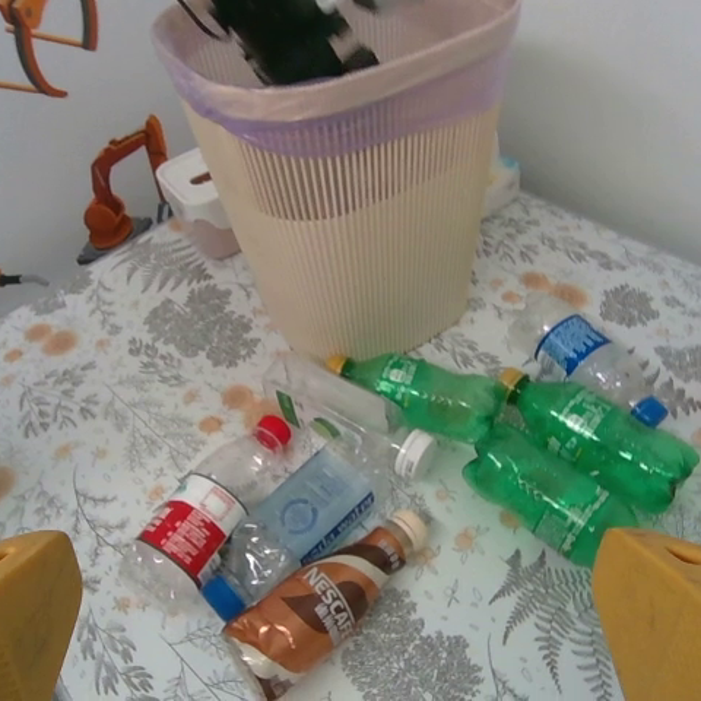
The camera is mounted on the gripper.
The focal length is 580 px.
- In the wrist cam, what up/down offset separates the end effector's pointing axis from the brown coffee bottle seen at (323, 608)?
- down 24.9 cm
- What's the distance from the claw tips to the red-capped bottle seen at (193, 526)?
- 35.6 cm
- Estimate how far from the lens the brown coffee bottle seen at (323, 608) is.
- 37.9 cm
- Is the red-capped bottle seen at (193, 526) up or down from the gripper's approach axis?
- down
